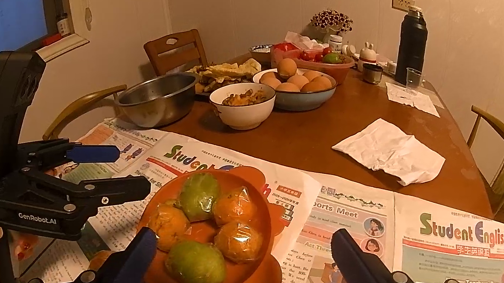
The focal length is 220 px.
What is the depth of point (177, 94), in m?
0.368
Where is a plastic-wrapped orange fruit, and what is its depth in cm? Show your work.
Position in the image: (235, 206)
Edge pixels: (213, 213), (252, 202)
Span in pixels = √((252 − 213)² + (213 − 202)²) = 41 px
Actual span ≈ 3.8 cm
Distance from the camera = focal length × actual span / span in pixels = 220 × 3.8 / 41 = 20.4 cm
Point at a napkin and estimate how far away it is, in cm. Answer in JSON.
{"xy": [381, 146], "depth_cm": 31.3}
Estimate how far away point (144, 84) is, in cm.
47.1
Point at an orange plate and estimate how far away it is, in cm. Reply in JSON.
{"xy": [253, 282], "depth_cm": 15.4}
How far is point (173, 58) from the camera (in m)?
1.067
